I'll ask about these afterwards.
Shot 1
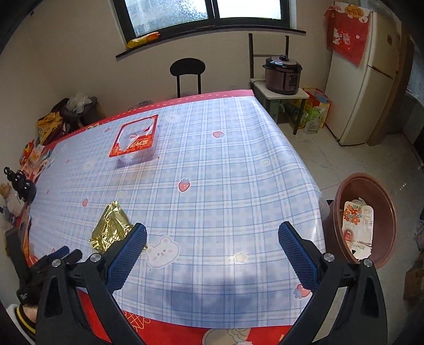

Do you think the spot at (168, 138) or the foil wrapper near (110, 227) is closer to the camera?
The foil wrapper near (110, 227) is closest.

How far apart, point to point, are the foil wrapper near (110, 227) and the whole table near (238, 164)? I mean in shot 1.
Approximately 0.302 m.

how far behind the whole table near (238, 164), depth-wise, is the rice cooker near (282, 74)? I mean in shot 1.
Just about 0.529 m.

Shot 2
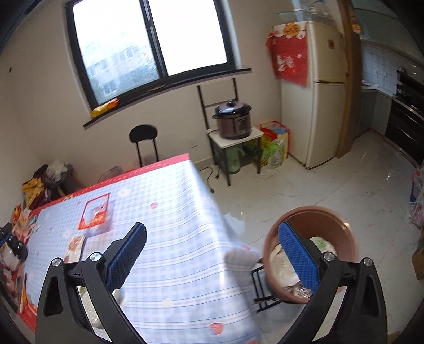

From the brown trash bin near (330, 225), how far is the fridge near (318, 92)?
Best guess: 1.072 m.

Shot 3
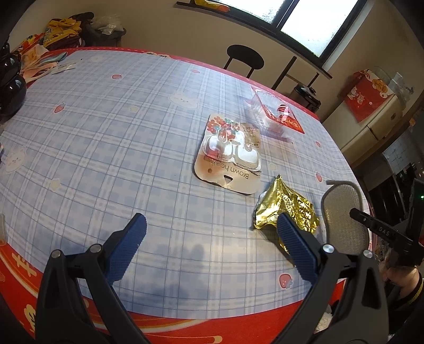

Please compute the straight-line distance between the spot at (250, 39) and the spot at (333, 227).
1.340 m

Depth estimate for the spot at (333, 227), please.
The depth is 0.228 m.

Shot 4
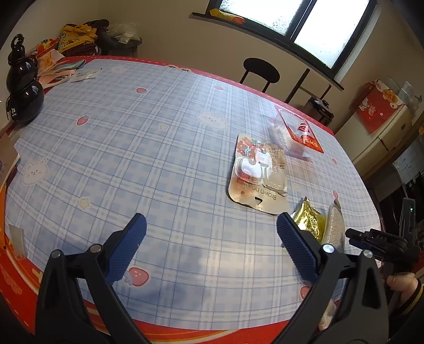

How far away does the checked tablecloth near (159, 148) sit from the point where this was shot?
I'd say 0.259 m.

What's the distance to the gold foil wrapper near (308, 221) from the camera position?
About 0.245 m from the camera.

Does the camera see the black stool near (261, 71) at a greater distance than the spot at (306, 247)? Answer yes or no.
Yes.

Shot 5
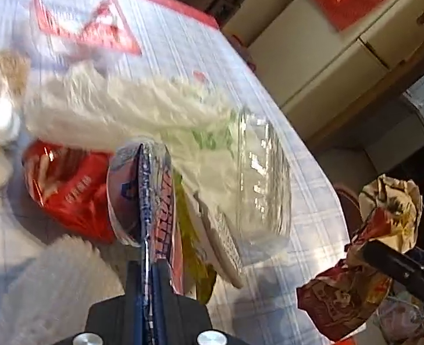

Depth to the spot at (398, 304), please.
It's 2.022 m away.

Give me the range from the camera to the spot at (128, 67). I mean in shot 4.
0.394 m or so.

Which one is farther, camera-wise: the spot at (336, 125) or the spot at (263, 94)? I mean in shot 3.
The spot at (336, 125).

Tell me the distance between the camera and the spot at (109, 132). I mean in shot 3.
The camera is 0.221 m from the spot at (109, 132).

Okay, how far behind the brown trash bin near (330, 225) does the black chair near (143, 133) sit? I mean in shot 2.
Roughly 0.666 m.

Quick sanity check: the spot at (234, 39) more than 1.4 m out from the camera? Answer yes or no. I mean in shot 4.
No.

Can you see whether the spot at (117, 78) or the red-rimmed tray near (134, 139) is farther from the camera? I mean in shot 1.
The spot at (117, 78), by depth.

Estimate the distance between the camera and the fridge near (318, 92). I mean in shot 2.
Its depth is about 0.922 m.

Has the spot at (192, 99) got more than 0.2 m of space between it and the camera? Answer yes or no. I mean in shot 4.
Yes.

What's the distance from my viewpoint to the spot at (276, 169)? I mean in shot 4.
That's 0.296 m.

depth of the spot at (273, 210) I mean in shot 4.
Around 0.255 m.

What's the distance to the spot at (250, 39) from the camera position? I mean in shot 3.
Close to 0.944 m.

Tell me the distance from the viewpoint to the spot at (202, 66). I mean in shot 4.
1.102 m, roughly.

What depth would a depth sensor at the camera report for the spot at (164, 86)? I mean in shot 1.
Its depth is about 1.200 m.

